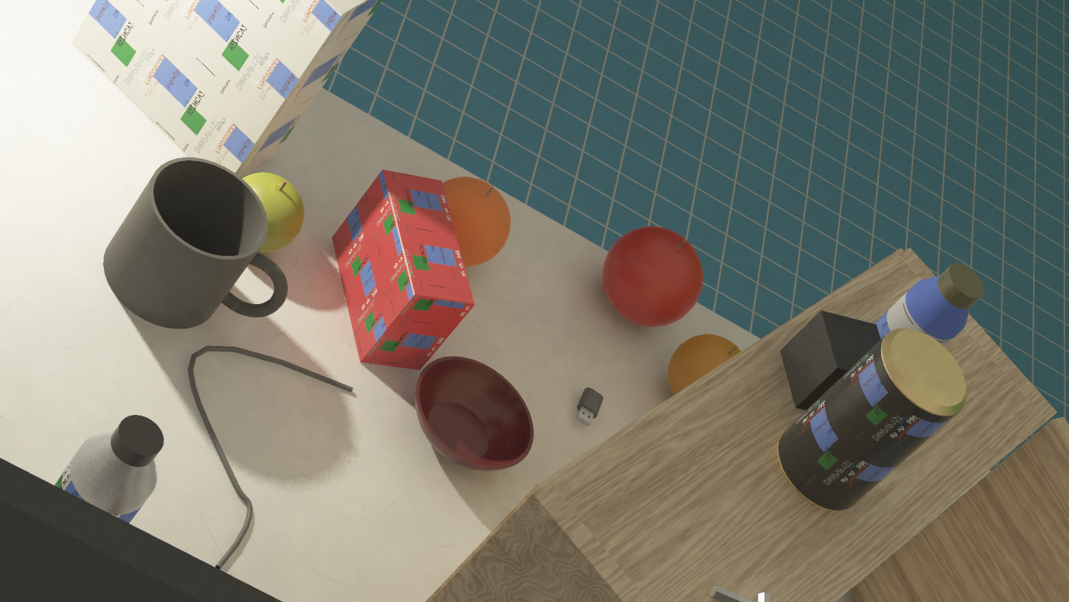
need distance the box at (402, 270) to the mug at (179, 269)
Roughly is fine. approximately 0.2 m
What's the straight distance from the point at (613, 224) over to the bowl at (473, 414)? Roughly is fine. approximately 1.3 m
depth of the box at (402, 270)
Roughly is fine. approximately 1.7 m
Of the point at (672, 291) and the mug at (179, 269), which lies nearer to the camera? the mug at (179, 269)
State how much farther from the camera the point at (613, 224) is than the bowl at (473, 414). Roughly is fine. approximately 1.3 m
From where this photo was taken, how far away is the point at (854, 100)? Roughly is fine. approximately 3.5 m
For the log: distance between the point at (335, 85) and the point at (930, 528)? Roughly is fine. approximately 1.3 m
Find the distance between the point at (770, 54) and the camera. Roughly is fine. approximately 3.5 m
